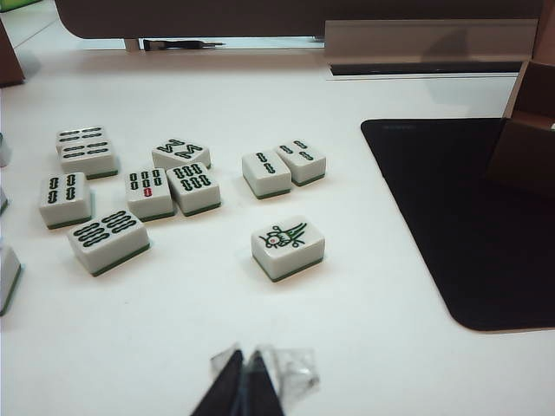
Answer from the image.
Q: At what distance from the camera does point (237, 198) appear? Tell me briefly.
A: Close to 343 mm.
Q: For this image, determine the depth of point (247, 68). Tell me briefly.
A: It's about 614 mm away.
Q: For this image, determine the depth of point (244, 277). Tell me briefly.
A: Somewhere near 271 mm.
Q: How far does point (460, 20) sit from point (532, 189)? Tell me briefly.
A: About 413 mm.
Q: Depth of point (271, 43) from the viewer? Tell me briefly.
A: It's 714 mm away.
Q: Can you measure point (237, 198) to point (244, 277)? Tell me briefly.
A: I get 93 mm.
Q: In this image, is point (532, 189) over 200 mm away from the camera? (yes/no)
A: Yes.
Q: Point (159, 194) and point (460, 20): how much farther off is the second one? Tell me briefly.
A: 330 mm farther.
